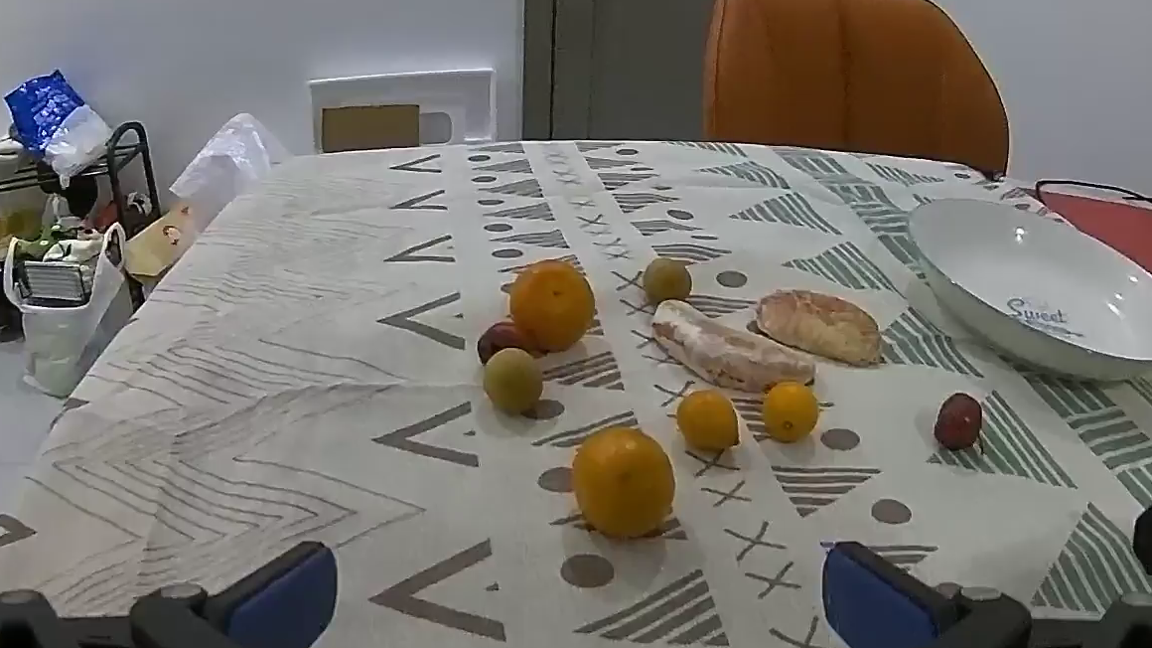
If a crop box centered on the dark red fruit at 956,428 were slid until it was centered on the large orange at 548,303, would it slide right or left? left
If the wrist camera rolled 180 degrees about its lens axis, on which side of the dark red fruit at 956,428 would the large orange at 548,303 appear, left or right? right
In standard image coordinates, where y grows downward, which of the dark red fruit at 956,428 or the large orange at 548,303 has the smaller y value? the large orange
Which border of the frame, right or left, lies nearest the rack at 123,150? left
